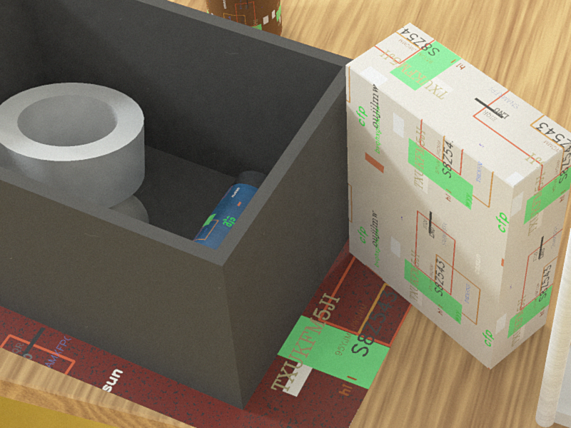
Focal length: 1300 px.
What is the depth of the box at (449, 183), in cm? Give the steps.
Real size ~ 19.2 cm
Opposite edges: (346, 97), (554, 271)
Size in the image = sqrt((554 - 346)**2 + (271 - 97)**2) = 271 px
Depth = focal length * real size / size in the image = 1300 * 19.2 / 271 = 92.1 cm
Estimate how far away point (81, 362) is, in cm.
96.8
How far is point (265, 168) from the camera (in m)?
1.04
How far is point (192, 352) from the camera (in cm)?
90.7
